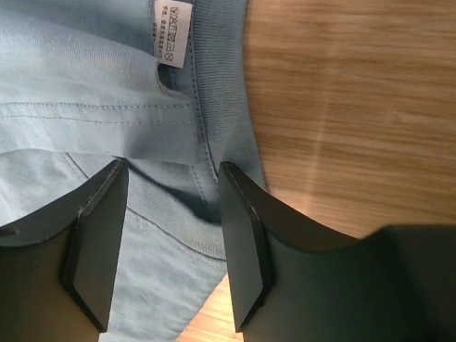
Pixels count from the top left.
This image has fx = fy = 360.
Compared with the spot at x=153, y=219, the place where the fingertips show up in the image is higher.
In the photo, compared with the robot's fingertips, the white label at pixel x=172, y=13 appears higher.
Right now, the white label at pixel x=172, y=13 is 2.4 inches from the gripper tips.
